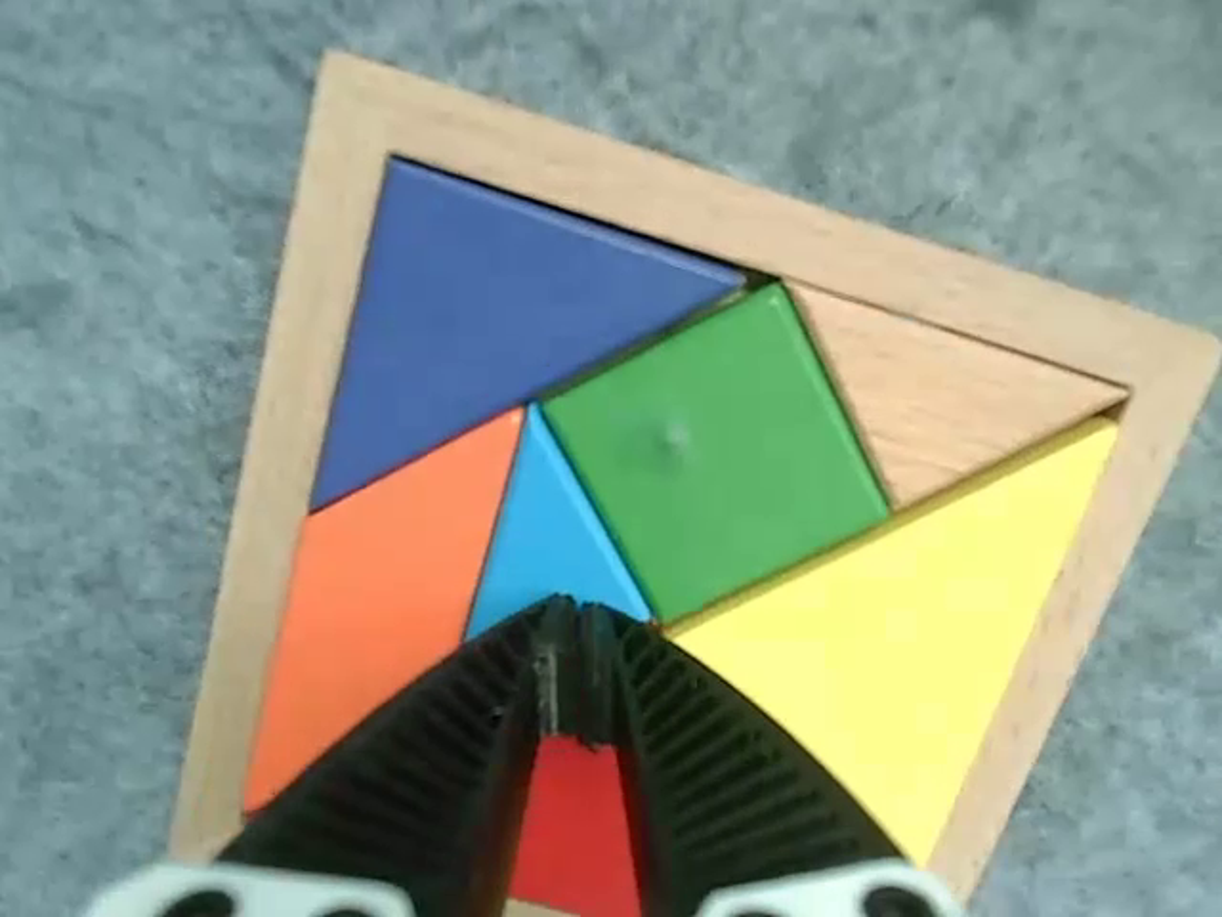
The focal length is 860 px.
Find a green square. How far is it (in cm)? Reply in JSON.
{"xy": [716, 447], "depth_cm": 11.4}
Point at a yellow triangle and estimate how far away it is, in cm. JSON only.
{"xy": [900, 610], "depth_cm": 11.9}
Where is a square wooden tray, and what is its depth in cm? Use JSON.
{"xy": [287, 365], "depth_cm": 11.3}
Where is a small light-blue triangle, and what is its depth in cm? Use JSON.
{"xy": [543, 543], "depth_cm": 11.8}
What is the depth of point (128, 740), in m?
0.137
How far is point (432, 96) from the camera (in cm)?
10.6
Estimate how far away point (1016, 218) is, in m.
0.117
